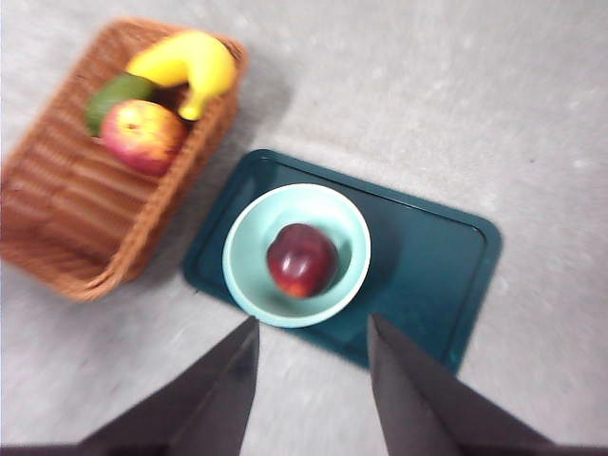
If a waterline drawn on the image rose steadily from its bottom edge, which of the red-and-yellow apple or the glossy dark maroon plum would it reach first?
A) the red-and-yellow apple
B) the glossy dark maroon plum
B
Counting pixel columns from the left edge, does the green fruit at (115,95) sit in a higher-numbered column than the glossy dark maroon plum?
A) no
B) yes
A
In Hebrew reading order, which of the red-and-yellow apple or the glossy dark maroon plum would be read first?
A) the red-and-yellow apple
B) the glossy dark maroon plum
B
